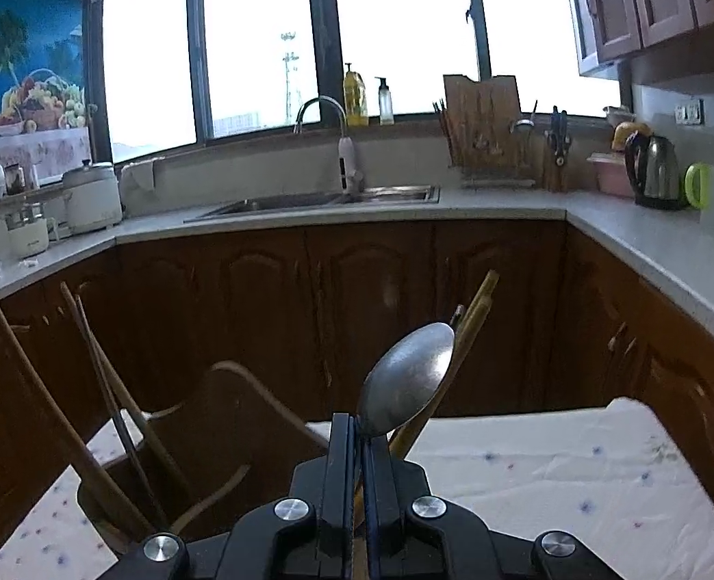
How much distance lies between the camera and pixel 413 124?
153.2cm

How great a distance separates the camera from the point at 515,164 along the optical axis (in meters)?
1.352

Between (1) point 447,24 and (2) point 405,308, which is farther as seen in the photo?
(1) point 447,24

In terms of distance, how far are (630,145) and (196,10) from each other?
196.8 centimetres

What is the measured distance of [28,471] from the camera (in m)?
0.846

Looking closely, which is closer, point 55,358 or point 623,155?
point 55,358

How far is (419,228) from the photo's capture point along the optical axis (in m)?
1.103

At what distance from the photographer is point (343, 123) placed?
4.854ft

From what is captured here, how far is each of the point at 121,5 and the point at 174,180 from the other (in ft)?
3.914

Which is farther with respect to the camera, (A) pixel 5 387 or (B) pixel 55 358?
(B) pixel 55 358

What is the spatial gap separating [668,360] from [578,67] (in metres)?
1.445

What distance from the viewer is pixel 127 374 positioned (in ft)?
4.449

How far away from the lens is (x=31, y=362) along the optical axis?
0.924 m

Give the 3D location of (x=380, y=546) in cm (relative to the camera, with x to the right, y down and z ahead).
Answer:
(0.5, 4.8, 6.9)

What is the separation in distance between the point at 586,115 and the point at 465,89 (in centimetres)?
59.2

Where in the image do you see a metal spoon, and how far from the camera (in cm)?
(407, 381), 9.7 cm

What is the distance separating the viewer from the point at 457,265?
1119 mm

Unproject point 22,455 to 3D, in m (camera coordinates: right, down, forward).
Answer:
(-0.943, 0.449, 0.837)

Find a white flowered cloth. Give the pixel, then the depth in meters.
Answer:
[561,483], 0.303 meters

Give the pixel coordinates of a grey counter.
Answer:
[685,256]
